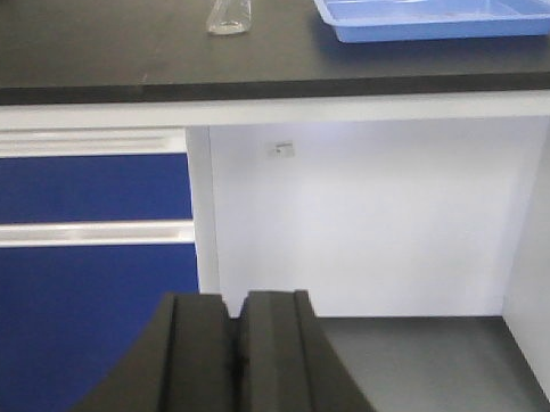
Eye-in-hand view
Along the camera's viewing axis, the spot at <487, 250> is one hundred twenty-seven centimetres out.
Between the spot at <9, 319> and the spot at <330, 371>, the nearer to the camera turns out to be the spot at <330, 371>.
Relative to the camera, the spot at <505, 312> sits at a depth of one hundred thirty-five centimetres.
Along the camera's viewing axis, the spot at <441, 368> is one hundred twenty-seven centimetres out.
